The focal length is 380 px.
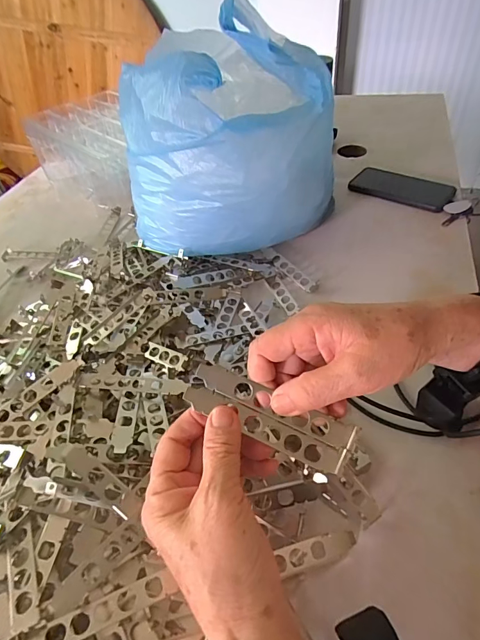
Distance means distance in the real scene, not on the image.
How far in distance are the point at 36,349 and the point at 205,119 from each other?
1.085ft

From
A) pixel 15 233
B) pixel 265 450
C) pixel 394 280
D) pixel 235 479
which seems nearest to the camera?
pixel 235 479

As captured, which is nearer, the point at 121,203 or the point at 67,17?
the point at 121,203

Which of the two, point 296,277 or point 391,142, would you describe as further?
point 391,142

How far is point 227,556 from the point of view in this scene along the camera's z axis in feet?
0.713

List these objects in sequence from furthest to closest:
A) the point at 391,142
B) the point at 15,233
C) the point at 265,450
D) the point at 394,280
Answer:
the point at 391,142 → the point at 15,233 → the point at 394,280 → the point at 265,450

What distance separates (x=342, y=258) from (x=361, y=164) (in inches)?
10.64

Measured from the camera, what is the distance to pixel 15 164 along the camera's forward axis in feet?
6.528

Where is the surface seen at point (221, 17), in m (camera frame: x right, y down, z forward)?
(-0.024, -0.397, 0.491)

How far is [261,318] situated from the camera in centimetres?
48.2

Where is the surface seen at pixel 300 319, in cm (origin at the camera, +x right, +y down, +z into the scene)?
(4.2, -0.1, 26.9)

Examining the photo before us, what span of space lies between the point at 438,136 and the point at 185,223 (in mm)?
663

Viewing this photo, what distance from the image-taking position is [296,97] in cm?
48.7

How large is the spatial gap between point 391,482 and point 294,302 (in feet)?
0.766

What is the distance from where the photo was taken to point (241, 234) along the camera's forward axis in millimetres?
525

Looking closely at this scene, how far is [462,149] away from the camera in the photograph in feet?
5.301

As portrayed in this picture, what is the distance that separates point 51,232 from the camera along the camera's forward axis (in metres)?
0.722

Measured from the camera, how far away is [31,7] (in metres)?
1.553

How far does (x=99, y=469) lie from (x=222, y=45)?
598mm

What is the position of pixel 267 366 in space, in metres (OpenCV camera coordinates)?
(0.020, 0.033, 0.279)

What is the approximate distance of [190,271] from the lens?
533mm

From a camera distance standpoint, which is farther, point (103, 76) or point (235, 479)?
point (103, 76)

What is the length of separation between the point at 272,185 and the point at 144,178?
0.175 metres
